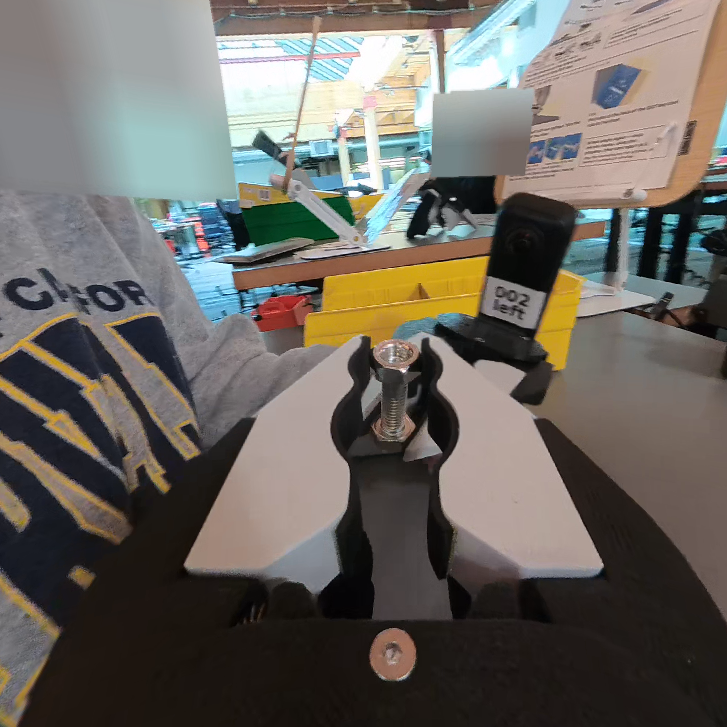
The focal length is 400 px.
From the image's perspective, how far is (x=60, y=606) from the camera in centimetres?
16.6

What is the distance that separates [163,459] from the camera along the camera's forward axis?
276mm

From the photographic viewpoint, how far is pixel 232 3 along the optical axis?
16.655 ft

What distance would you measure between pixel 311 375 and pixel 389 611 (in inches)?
6.60

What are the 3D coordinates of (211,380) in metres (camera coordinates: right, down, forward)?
(-0.131, 0.017, 0.367)

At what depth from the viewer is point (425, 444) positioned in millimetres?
152

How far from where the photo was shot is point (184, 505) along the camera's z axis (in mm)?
77

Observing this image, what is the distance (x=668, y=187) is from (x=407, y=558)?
0.59 metres

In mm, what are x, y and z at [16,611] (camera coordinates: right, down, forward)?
(-125, 92, 155)

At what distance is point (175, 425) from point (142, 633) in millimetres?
253

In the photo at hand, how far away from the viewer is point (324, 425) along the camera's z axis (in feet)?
0.31

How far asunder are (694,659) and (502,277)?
233 millimetres

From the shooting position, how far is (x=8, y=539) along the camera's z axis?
16.4cm

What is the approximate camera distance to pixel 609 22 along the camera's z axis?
24.55 inches

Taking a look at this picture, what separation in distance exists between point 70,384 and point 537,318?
0.27 metres

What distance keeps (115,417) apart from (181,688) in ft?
0.79

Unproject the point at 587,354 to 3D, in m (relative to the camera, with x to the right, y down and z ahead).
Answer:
(0.276, -0.009, 0.470)

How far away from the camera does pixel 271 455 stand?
87mm
